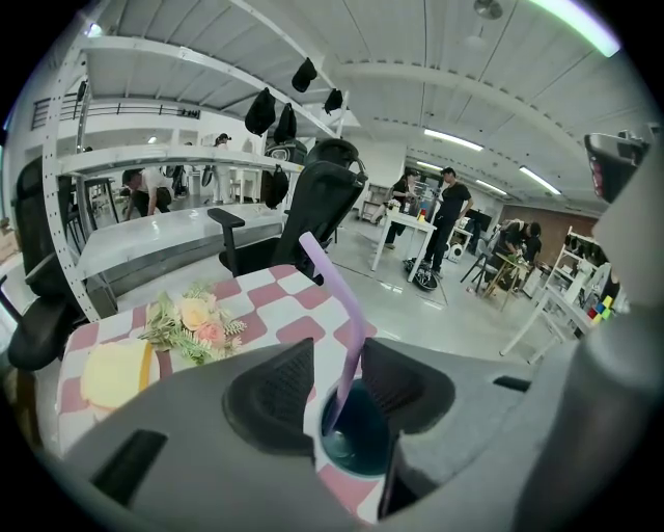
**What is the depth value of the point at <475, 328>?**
130.4 cm

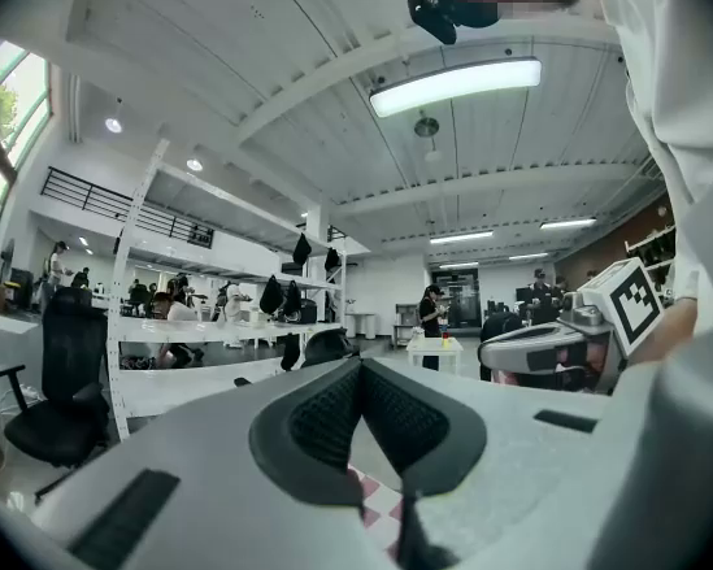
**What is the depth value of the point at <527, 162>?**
166.7 cm

